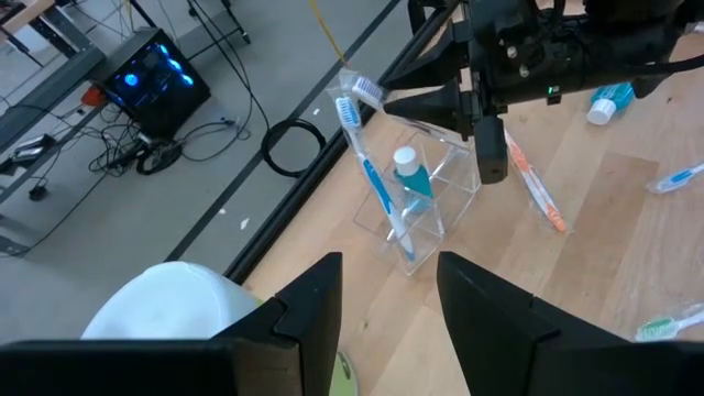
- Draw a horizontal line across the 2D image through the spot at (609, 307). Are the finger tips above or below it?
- The finger tips appear above the spot at (609, 307) in the 2D image.
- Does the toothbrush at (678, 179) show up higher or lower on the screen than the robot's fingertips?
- The toothbrush at (678, 179) is higher in the picture.
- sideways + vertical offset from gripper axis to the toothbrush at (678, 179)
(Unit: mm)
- To line the gripper up with the toothbrush at (678, 179) in its own frame, it should move 299 millimeters right and 41 millimeters down.
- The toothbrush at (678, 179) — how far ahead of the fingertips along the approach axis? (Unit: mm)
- Still 230 millimeters.
